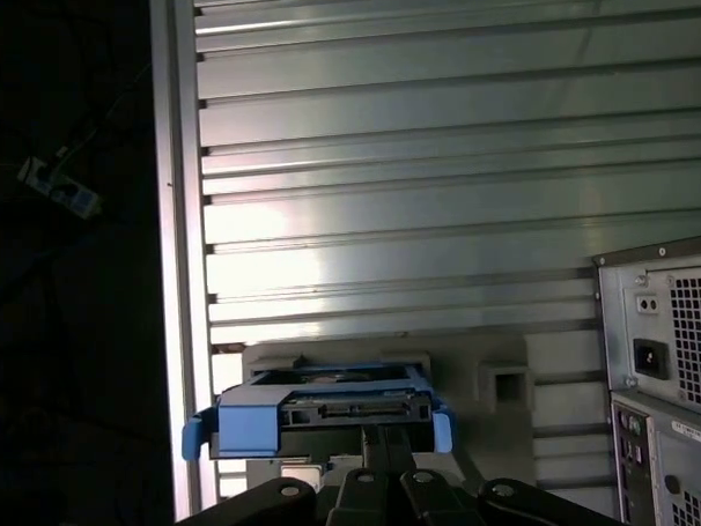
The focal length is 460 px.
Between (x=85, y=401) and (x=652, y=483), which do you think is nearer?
(x=652, y=483)

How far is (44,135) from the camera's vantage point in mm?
1242

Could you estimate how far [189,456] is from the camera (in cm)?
19.1

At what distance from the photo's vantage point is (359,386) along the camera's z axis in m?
0.24

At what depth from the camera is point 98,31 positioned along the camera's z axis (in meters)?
1.26

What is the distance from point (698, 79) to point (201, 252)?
416 mm

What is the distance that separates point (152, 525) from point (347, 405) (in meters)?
1.27

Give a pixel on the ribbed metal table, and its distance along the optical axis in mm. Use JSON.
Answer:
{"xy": [425, 163], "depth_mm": 363}

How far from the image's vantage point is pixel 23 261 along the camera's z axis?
1.22 m

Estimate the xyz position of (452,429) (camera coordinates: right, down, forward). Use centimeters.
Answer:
(4.3, 7.1, 19.1)

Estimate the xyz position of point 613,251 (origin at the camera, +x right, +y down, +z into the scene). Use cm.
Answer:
(20.4, -0.9, 35.0)

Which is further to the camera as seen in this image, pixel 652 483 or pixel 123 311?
pixel 123 311

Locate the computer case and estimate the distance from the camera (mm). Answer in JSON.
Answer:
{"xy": [666, 370], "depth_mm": 287}

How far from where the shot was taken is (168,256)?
366 millimetres

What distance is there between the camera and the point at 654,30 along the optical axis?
0.36m

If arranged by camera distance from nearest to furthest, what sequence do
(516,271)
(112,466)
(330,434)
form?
(330,434) < (516,271) < (112,466)

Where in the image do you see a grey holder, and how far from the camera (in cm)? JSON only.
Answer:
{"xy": [504, 377], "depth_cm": 32.9}

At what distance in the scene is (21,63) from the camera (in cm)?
125.8

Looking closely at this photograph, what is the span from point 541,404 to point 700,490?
0.368 feet

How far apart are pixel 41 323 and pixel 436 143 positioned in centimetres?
125.3
